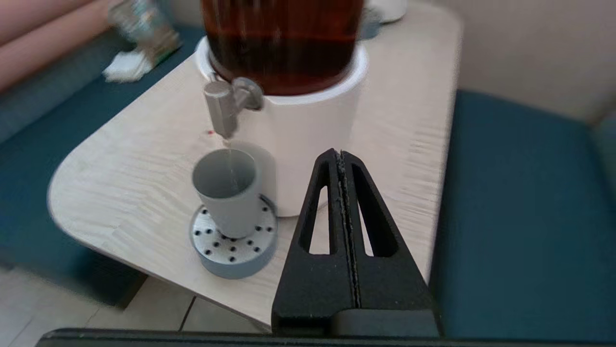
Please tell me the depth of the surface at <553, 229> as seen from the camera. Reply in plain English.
The surface at <553, 229> appears at a camera distance of 83.9 centimetres.

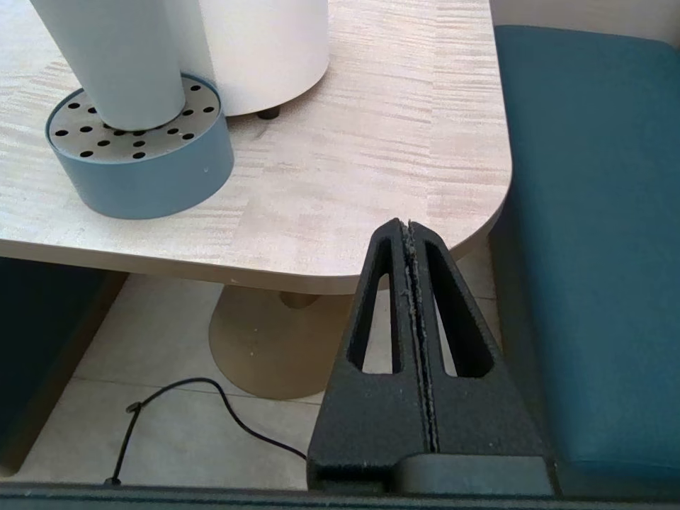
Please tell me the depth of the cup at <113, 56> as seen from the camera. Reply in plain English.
The cup at <113, 56> appears at a camera distance of 27.6 centimetres.

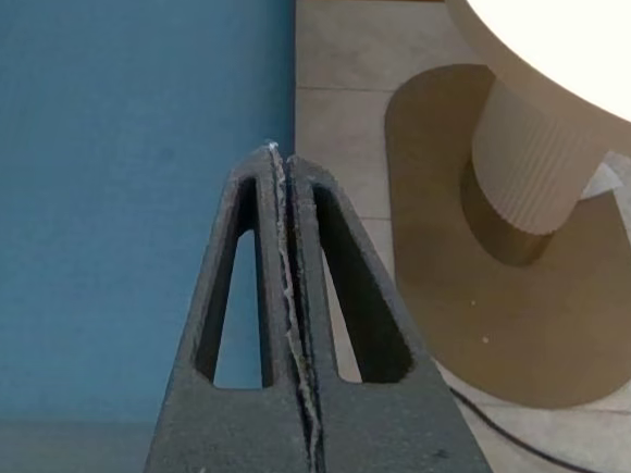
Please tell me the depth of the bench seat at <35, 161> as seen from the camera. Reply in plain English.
The bench seat at <35, 161> appears at a camera distance of 69.2 centimetres.

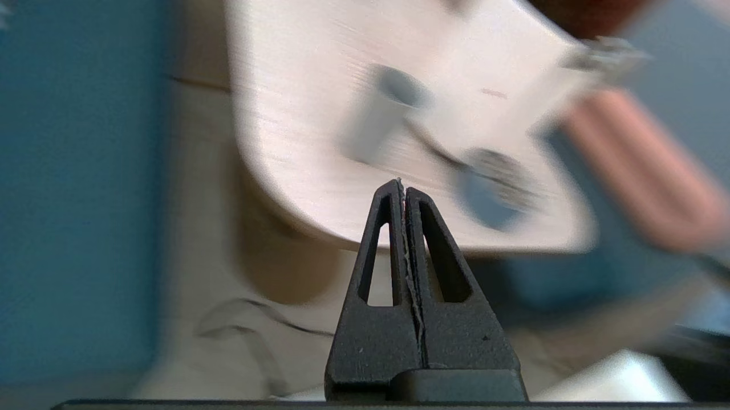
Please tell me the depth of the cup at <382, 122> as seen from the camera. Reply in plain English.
The cup at <382, 122> appears at a camera distance of 47.1 centimetres.

